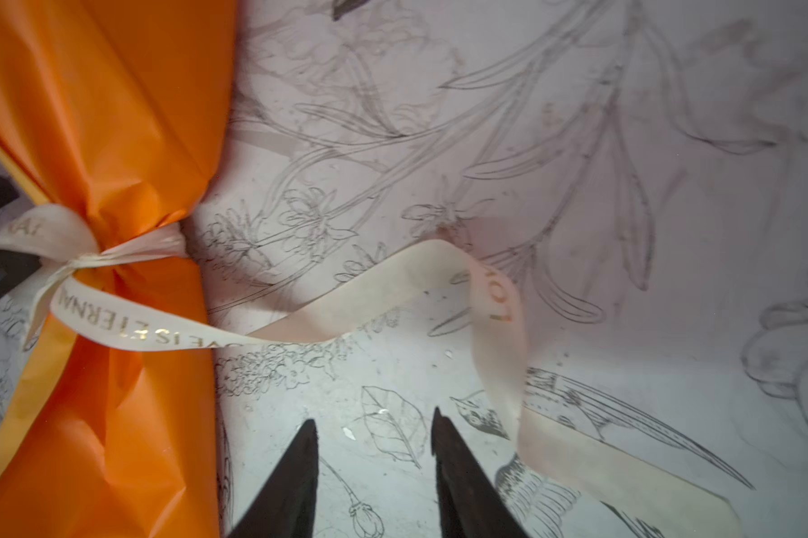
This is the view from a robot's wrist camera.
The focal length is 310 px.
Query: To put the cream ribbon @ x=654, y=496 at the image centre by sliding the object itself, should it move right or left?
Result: left
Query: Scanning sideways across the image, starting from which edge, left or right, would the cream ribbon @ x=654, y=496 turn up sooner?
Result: right
